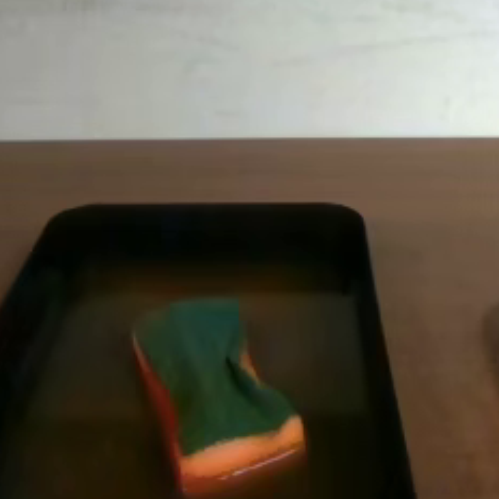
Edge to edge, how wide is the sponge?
about 4.9 cm

